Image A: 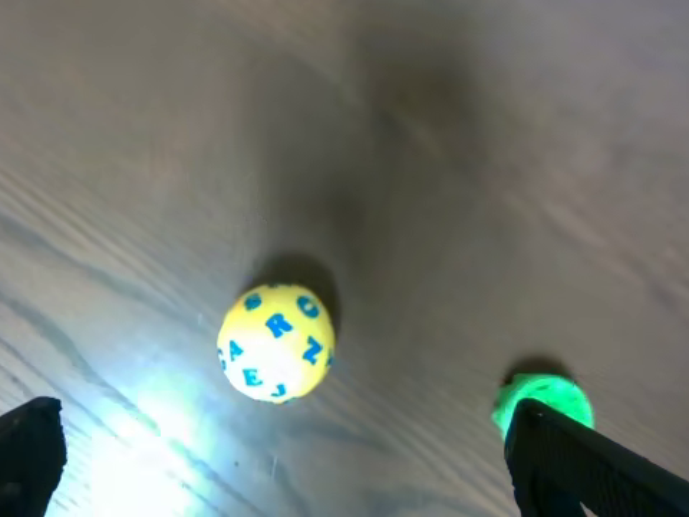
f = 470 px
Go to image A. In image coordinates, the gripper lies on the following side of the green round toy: left.
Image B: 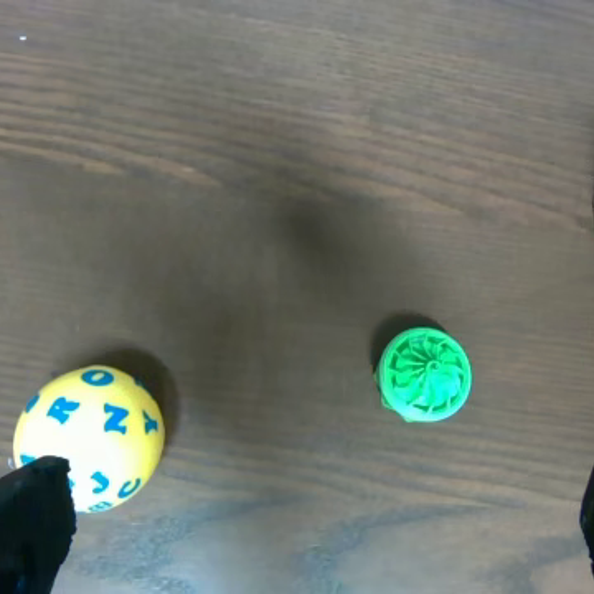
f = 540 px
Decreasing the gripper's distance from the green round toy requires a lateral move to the right.
